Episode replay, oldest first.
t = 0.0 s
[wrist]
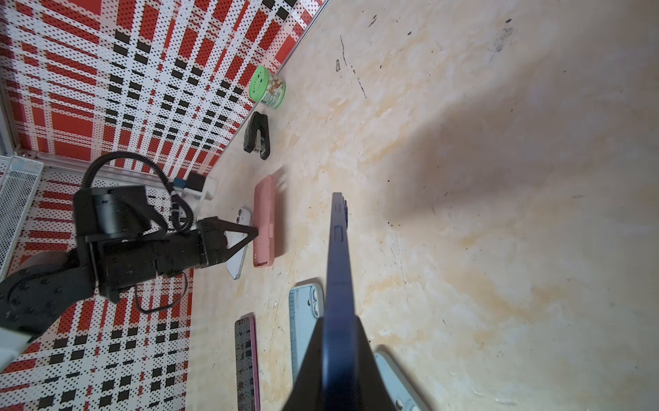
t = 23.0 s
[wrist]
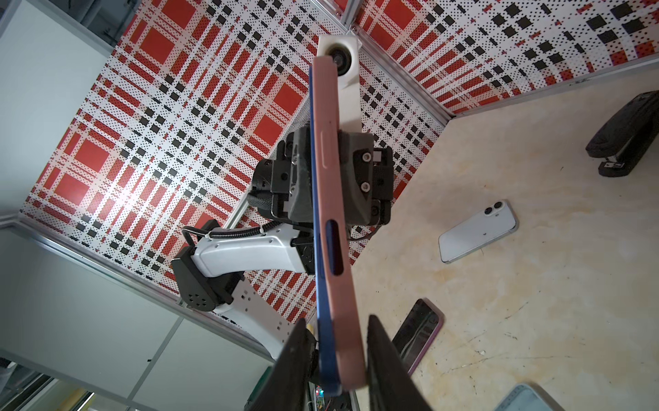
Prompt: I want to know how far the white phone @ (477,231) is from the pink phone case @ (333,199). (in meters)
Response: 0.437 m.

